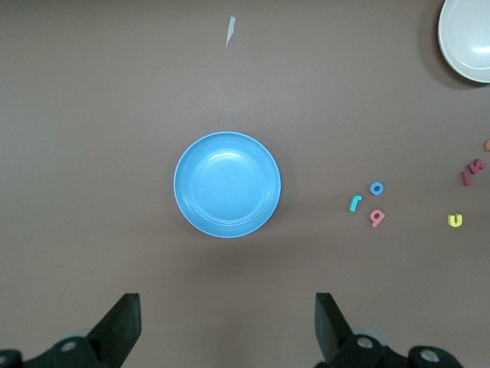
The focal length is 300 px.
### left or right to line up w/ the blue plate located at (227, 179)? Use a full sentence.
Horizontally, the blue plate located at (227, 179) is offset from the gripper to the left.

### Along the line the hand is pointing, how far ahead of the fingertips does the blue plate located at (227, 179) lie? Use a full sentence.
Ignoring sideways offset, the blue plate located at (227, 179) is ahead of the fingertips along the tool axis by 0.407 m.

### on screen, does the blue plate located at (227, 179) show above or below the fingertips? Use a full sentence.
In the picture, the blue plate located at (227, 179) is above the fingertips.

